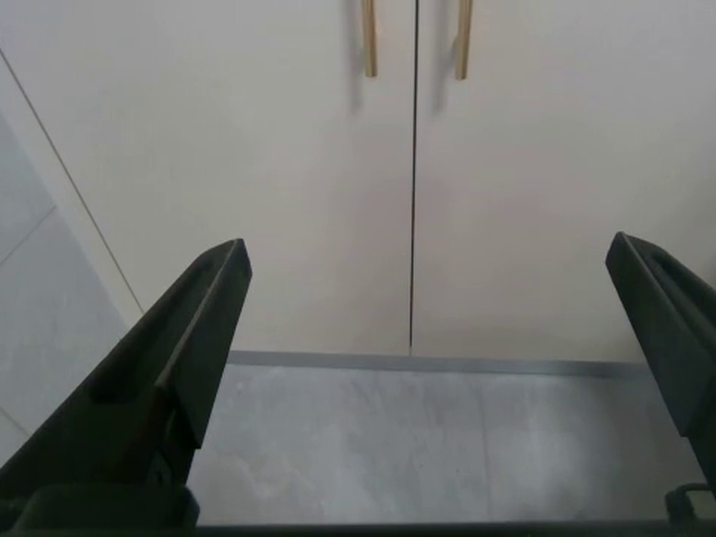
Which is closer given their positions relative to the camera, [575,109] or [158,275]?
[575,109]

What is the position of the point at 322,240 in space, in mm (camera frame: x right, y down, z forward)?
(-44, -34, 622)

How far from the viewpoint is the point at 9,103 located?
0.538m

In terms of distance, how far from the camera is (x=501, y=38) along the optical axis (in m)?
0.438

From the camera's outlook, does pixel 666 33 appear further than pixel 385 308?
No

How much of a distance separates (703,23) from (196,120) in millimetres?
494

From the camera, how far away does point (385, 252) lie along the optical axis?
62.6cm

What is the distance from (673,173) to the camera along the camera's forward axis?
50.7cm

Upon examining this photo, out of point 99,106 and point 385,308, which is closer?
point 99,106

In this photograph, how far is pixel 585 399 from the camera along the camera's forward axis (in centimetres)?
79.9

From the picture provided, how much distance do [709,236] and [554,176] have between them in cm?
21.9

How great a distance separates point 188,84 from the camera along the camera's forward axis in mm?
501

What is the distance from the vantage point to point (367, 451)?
0.763 metres

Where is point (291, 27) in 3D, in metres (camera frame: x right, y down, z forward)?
(-0.060, -0.221, 0.453)

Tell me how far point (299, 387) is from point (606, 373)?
1.776ft

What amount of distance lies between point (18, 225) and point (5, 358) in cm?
14.9

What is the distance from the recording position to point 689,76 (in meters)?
0.439

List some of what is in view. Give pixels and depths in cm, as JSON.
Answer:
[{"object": "closed cabinet doors", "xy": [412, 149], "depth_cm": 52.4}]
